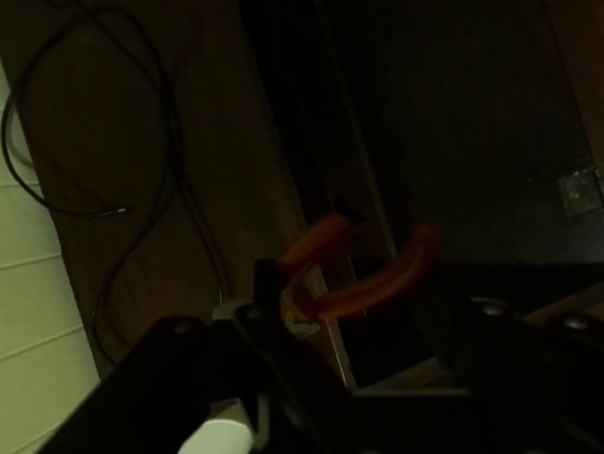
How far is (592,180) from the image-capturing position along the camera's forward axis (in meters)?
0.514

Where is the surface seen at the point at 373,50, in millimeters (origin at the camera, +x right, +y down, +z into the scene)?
(85, -212, 575)

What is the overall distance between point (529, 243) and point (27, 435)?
0.547 meters

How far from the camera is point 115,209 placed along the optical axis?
43.7 centimetres

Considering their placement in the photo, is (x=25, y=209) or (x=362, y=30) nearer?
(x=25, y=209)

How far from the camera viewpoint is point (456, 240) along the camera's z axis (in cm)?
57.2

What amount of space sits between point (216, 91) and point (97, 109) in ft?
0.430

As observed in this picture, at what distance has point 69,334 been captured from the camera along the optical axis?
18.62 inches

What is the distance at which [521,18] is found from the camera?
1.700ft

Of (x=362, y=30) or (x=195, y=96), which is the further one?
(x=362, y=30)

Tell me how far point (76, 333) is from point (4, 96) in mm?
263

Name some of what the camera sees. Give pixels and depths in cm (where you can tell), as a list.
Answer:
- pliers (362, 298): 15.8 cm
- red handles (394, 280): 15.7 cm
- looping black cable (176, 150)

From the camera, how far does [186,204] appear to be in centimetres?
40.7

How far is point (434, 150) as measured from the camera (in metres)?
0.566

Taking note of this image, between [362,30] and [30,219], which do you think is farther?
[362,30]

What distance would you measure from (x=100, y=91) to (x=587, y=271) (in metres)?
0.527

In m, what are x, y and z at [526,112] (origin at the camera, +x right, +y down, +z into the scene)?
(0.239, -0.123, 0.528)

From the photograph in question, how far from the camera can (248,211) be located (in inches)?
15.14
